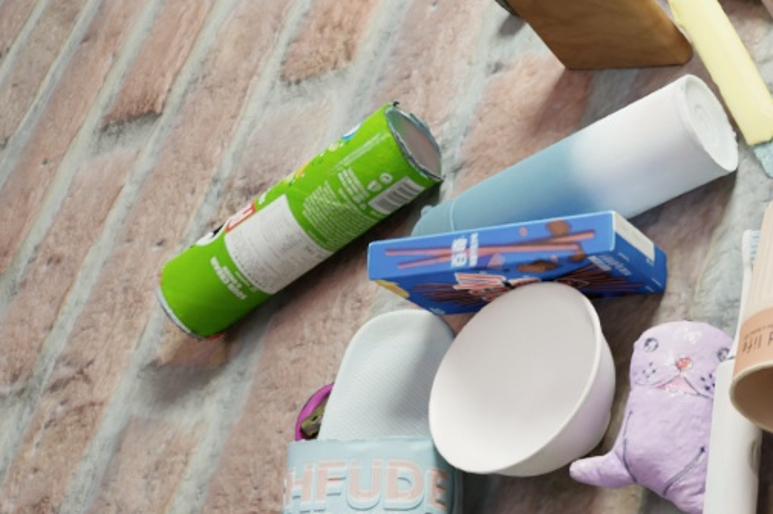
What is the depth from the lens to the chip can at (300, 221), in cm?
104.6
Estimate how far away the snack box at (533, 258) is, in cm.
82.6
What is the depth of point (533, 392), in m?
0.763
